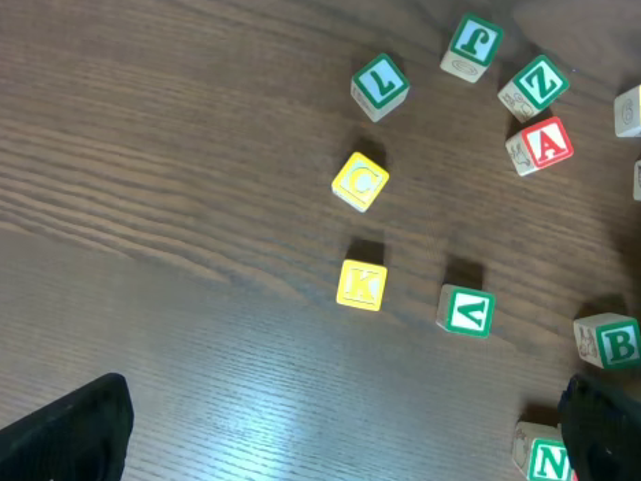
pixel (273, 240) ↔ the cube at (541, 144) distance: 8 inches
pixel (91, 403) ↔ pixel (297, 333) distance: 10 inches
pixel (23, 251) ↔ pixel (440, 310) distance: 12 inches
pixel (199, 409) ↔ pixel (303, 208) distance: 7 inches
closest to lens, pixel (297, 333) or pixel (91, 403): Pixel (91, 403)
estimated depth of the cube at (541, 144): 12 inches
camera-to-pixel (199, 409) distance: 13 inches
